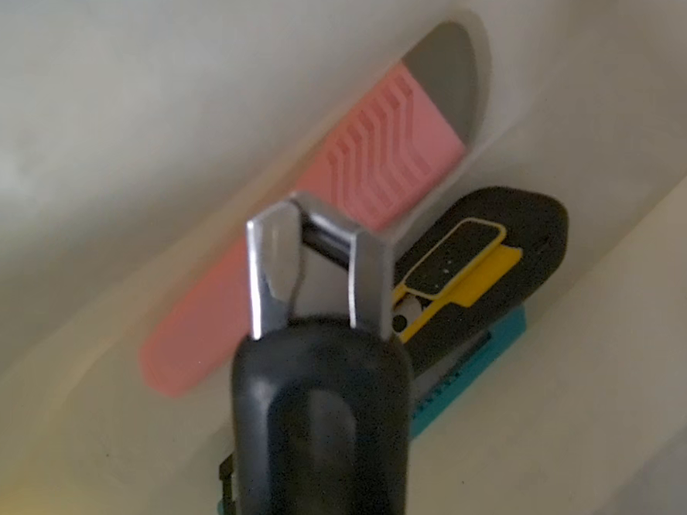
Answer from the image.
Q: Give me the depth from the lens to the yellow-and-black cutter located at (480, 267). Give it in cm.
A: 17.4 centimeters.
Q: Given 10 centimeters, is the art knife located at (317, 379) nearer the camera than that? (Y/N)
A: Y.
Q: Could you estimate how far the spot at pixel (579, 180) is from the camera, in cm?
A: 18.3 centimeters.
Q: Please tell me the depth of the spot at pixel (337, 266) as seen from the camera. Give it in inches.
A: 3.1 inches.
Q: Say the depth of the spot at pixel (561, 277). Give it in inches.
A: 7.5 inches.
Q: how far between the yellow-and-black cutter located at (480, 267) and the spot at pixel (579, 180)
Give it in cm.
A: 4.5 centimeters.
